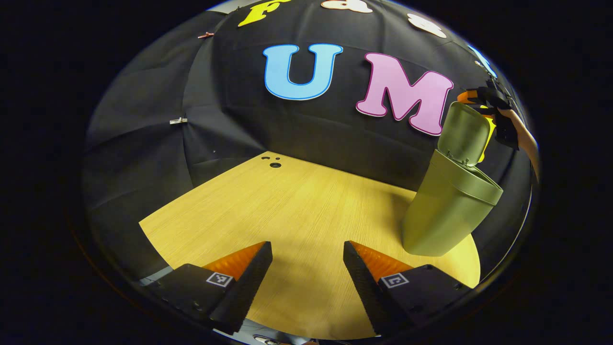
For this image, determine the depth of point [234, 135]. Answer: Close to 28.4 inches.
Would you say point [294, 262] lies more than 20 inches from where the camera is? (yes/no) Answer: no
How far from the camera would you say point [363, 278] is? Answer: Looks like 3.4 inches.
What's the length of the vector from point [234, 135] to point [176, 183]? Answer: Just about 17.9 inches.
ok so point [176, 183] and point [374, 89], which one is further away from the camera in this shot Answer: That's point [176, 183].
